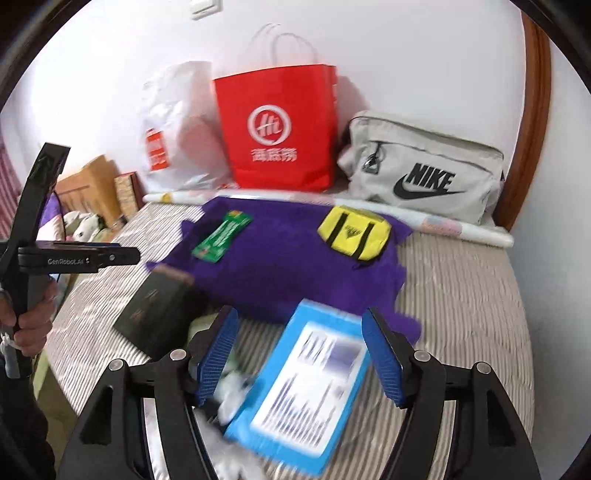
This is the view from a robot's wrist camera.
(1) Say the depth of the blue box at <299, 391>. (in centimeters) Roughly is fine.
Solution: 17 centimeters.
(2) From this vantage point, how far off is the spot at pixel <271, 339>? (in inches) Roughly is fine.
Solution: 10 inches.
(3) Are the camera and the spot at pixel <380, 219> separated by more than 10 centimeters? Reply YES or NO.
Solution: YES.
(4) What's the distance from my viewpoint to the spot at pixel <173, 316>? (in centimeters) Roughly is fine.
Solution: 23 centimeters.
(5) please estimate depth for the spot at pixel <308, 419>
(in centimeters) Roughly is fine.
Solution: 15 centimeters.
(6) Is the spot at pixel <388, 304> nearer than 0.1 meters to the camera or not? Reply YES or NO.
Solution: NO.
